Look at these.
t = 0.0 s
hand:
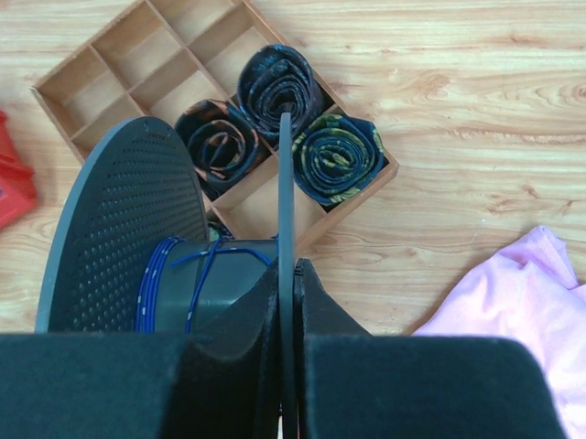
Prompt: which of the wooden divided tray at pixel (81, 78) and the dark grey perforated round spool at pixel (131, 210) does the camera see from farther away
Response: The wooden divided tray

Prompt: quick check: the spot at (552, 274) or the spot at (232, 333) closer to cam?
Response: The spot at (232, 333)

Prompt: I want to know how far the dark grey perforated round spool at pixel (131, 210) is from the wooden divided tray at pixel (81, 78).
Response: About 0.435 metres

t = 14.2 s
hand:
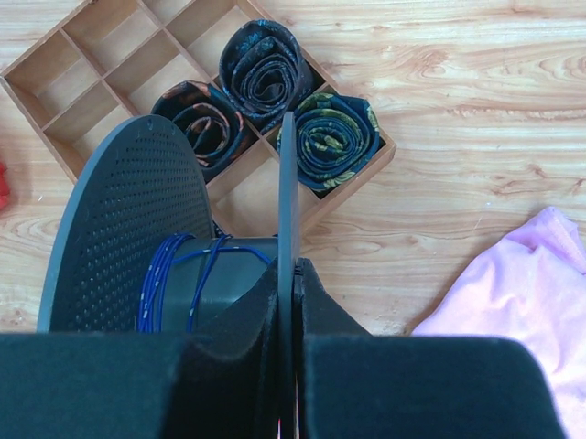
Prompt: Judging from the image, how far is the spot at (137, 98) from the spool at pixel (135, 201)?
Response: About 0.349 metres

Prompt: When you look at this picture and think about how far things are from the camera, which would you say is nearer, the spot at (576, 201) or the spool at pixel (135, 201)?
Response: The spool at pixel (135, 201)

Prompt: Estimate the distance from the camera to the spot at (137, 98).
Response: About 0.455 metres

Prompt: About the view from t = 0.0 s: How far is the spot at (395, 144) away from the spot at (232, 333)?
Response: About 0.391 metres

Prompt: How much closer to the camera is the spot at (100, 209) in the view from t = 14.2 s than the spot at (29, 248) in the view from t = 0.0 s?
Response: 0.362 metres

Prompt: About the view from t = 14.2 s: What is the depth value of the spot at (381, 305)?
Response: About 0.382 metres

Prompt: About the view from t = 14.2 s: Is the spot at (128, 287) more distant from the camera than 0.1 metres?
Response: Yes

